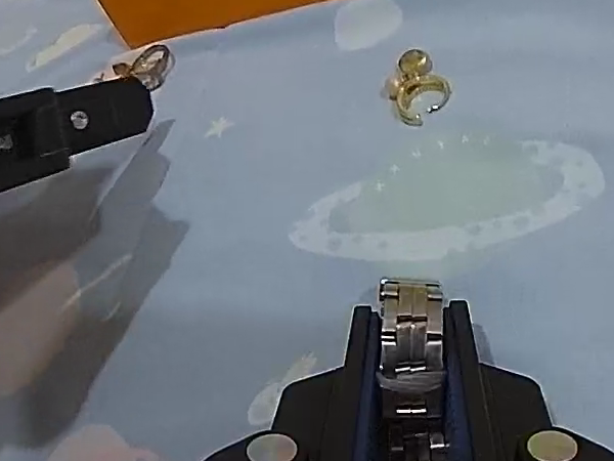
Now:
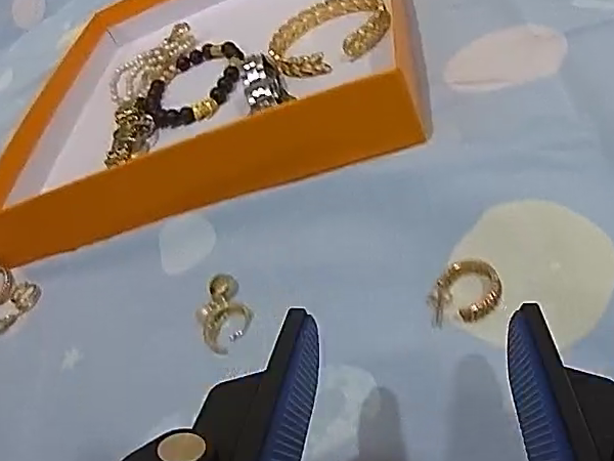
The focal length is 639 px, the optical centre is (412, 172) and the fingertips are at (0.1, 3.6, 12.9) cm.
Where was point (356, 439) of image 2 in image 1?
[579, 217]
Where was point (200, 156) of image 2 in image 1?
out of view
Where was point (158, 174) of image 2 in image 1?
out of view
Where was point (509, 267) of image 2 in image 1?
out of view
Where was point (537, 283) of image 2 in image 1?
out of view
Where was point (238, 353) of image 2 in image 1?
[435, 126]
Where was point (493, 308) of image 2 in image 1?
out of view
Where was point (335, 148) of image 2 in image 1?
out of view
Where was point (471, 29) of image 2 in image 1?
out of view
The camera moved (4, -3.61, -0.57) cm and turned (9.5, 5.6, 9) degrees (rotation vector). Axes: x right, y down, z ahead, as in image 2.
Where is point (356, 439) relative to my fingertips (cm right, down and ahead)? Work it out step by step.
In image 1: (579, 217)
Lens distortion: large, but it has little effect on this depth
With the camera's turn undone = (579, 217) rotated by (-9.5, -5.6, -9) degrees = (530, 301)
Parallax in x = 530 − 356 = 174 px
Pixels from centre = 530 − 412 = 118 px
Depth = (focal length × move right − pixels from centre × move ahead) / parallax = (639 × 4 − 118 × (-0.57)) / 174 = (2556 − (-67.26)) / 174 = 2623.26 / 174 = 15.1 cm
Right of the camera ≈ -1.4 cm
Down from the camera ≈ 6.7 cm
From the fingertips = (right, down, depth) − fingertips = (-1.4, 6.7, 15.1) − (0.1, 3.6, 12.9) = (-1.5, 3.1, 2.2) cm
Between the fingers? no
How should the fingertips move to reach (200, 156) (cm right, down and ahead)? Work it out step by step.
In image 1: out of view, so can't triangulate
Depth by eye ≈ 21.4 cm
Right of the camera ≈ -7.4 cm
Down from the camera ≈ -0.6 cm
From the fingertips = (right, down, depth) − fingertips = (-7.4, -0.6, 21.4) − (0.1, 3.6, 12.9) = (-7.5, -4.2, 8.5) cm
Between the fingers? no
